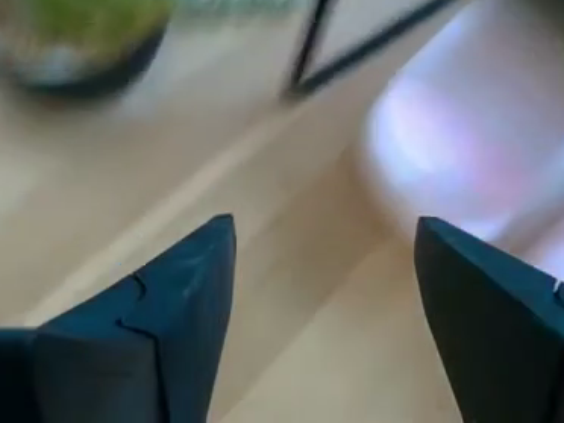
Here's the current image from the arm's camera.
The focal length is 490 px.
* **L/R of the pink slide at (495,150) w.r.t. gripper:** right
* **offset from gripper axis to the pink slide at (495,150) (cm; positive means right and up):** 9.9, -2.5
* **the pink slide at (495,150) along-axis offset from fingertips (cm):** 13.0
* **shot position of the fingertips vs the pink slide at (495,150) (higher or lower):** lower
